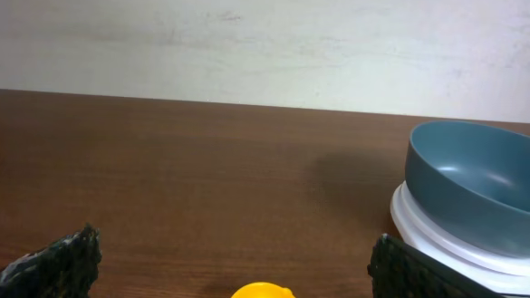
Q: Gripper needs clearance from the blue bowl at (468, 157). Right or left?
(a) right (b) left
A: (b)
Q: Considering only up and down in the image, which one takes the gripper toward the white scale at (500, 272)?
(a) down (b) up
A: (a)
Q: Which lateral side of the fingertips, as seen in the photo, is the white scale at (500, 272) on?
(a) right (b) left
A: (a)
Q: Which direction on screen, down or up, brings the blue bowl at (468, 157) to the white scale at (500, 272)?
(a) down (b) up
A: (a)
